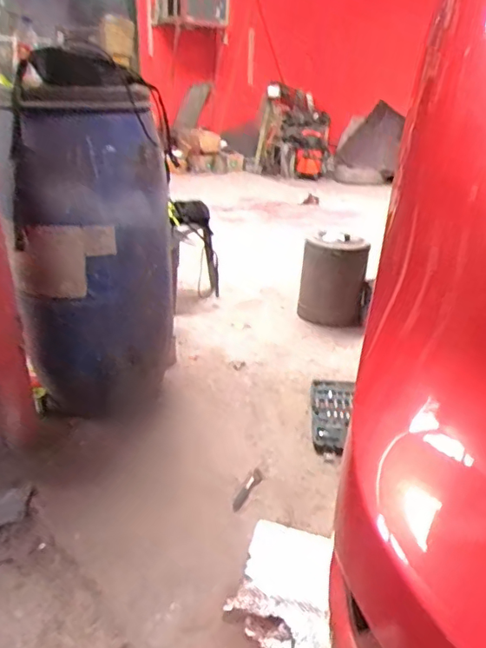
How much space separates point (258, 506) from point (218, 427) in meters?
0.375

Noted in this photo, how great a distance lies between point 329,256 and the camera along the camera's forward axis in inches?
93.37

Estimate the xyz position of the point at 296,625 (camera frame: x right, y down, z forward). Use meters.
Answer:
(0.109, 0.619, 1.041)

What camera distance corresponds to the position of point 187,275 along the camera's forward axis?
2.751m

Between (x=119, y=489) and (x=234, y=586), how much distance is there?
41.7cm

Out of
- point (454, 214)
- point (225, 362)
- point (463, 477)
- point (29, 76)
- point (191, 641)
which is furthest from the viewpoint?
point (225, 362)

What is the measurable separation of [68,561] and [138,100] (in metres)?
1.260

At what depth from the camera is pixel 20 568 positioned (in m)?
1.142

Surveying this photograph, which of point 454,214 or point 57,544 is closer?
point 454,214

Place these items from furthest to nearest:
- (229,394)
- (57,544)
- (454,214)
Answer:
(229,394) → (57,544) → (454,214)

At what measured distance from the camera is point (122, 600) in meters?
1.056

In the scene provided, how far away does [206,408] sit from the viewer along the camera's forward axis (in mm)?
1763

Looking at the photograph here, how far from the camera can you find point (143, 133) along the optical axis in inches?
57.54

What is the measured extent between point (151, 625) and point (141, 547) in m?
0.190

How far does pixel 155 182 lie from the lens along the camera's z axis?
1.571m

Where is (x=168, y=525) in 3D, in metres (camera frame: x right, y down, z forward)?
(-0.181, 0.491, 1.240)

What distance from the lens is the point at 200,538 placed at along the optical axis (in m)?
1.217

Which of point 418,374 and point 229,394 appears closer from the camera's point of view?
point 418,374

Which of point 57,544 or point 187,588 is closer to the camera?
point 187,588

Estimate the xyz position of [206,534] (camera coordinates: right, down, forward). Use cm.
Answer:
(-8.9, 50.9, 122.8)

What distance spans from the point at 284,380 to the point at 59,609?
1.158m

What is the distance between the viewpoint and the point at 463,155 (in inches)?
15.04

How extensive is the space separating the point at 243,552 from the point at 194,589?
0.488ft
